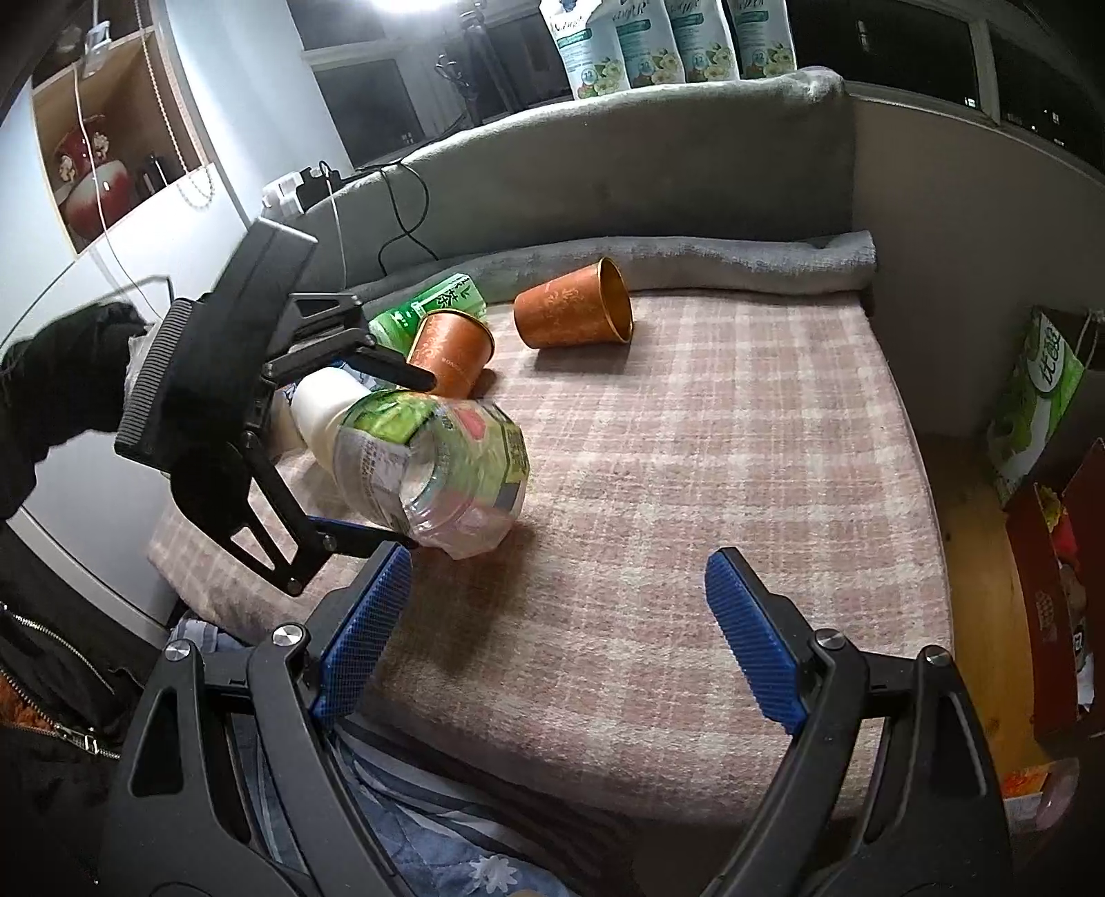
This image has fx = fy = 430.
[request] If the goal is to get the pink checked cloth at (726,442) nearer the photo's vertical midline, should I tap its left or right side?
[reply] right
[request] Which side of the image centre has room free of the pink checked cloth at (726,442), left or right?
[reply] left
